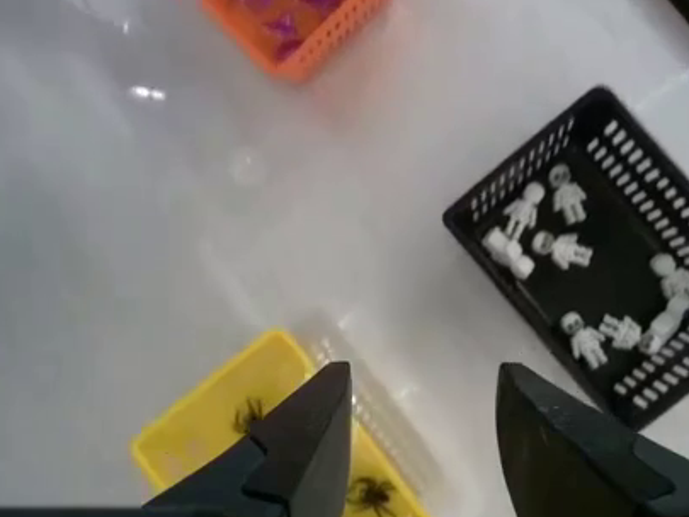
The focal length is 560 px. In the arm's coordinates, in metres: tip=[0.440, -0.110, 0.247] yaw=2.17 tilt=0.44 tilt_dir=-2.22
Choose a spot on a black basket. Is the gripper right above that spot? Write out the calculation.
Black basket: pixel (616, 254)
Going straight down, the gripper lands at: (458, 355)
Error right in the image ≈ 0.097 m
Error up in the image ≈ 0.062 m
Image right, in the arm's axes = (cos(yaw), sin(yaw)) = (cos(2.17), sin(2.17)) = (-0.564, 0.826)
Image up, in the arm's axes = (-sin(yaw), cos(yaw)) = (-0.826, -0.564)
Move = error right · image right + error up · image up = 0.097 · (-0.564, 0.826) + 0.062 · (-0.826, -0.564) = (-0.106, 0.045) m
New position = tip + move = (0.440, -0.110) + (-0.106, 0.045) = (0.334, -0.065) m
Length of the move = √((-0.106)² + 0.045²) = 0.115 m
Lined up (within 0.02 m)? 0.115 ≥ 0.02, so no
